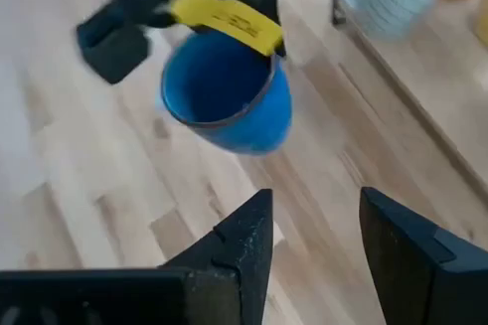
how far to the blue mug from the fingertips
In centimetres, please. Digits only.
20.1
